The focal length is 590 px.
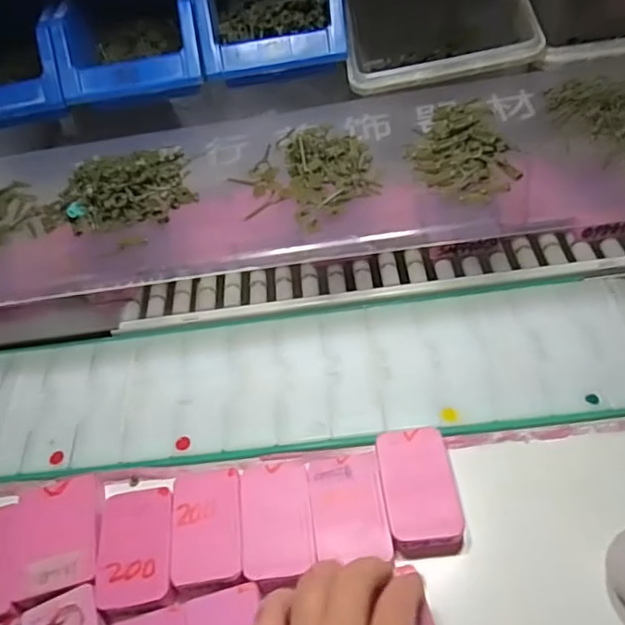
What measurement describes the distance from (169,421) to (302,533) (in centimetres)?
13.5

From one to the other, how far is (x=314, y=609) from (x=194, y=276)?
0.332 meters

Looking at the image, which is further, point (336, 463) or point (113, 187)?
point (113, 187)

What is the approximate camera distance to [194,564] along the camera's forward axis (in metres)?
0.364

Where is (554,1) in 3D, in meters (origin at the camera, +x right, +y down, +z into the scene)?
(0.256, -0.328, 0.621)

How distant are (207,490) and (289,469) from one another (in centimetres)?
5.6

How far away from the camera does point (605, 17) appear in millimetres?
612

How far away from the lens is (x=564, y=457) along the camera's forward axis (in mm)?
395

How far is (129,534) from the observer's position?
1.244 feet

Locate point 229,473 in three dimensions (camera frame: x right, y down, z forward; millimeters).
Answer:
(-56, 108, 398)

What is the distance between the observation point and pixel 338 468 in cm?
38.9

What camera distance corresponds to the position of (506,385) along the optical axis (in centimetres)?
42.6

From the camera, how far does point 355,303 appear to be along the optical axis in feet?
1.611

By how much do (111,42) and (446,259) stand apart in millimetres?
383

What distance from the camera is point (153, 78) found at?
50.2 centimetres

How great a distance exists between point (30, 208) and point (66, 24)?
168mm

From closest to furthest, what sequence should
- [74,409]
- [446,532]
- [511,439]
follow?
[446,532]
[511,439]
[74,409]

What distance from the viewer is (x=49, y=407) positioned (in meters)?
0.459

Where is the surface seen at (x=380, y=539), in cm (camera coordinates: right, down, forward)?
(4.1, 13.6, 36.1)

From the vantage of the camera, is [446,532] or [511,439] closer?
[446,532]

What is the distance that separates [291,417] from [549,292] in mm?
227

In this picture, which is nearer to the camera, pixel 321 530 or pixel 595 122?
pixel 321 530

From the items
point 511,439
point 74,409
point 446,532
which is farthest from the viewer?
point 74,409
